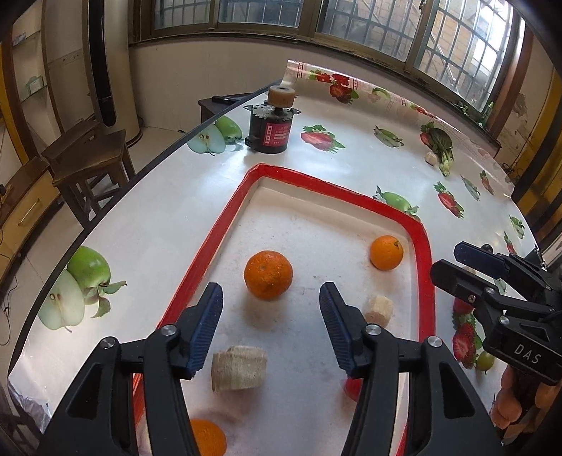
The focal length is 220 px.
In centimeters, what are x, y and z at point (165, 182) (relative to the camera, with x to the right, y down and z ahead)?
(-12.3, -4.9, 20.8)

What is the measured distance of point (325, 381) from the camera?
5.27 inches

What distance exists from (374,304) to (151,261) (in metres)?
0.19

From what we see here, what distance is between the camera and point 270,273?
0.15 m

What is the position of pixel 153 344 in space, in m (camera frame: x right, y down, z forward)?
(-0.047, 0.043, 0.063)

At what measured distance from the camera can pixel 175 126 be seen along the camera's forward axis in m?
1.56

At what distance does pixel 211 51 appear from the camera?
40.52 inches

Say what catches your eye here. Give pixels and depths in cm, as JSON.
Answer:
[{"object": "red-rimmed white tray", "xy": [209, 239], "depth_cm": 16.2}]

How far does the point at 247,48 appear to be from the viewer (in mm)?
985

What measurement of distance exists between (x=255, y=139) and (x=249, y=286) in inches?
7.96

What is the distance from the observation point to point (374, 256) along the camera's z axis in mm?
194

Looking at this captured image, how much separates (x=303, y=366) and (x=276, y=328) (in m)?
0.04

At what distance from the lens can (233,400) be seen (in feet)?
0.38

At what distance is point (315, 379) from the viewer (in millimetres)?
134

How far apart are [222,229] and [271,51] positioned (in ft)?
4.28

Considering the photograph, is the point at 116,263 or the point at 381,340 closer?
the point at 381,340

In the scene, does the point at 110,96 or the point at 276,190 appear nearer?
the point at 276,190

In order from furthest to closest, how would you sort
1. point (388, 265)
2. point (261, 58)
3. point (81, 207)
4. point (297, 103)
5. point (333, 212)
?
point (261, 58)
point (81, 207)
point (297, 103)
point (333, 212)
point (388, 265)
